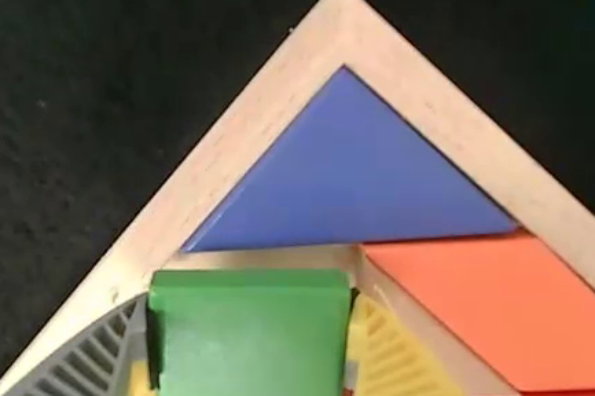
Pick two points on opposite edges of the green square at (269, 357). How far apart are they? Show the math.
Physical size ≈ 3.5 cm
Opposite edges: (160, 357), (342, 357)
Size in the image = 342 − 160 = 182 px
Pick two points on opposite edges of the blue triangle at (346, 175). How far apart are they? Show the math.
Physical size ≈ 3.5 cm
Opposite edges: (340, 69), (350, 242)
Size in the image = √((350 − 340)² + (242 − 69)²) = 173 px
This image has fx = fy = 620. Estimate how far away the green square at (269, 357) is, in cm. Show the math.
Depth = focal length × physical size ÷ size in the image = 620 × 3.5 ÷ 182 = 11.9 cm
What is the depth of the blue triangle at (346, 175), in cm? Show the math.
Depth = focal length × physical size ÷ size in the image = 620 × 3.5 ÷ 173 = 12.5 cm
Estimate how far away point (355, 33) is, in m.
0.117
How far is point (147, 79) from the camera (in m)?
0.122
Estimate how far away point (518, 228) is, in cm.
12.8
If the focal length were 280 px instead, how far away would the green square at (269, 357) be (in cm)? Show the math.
Depth = focal length × physical size ÷ size in the image = 280 × 3.5 ÷ 182 = 5.4 cm
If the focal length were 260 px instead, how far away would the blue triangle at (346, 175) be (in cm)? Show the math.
Depth = focal length × physical size ÷ size in the image = 260 × 3.5 ÷ 173 = 5.3 cm
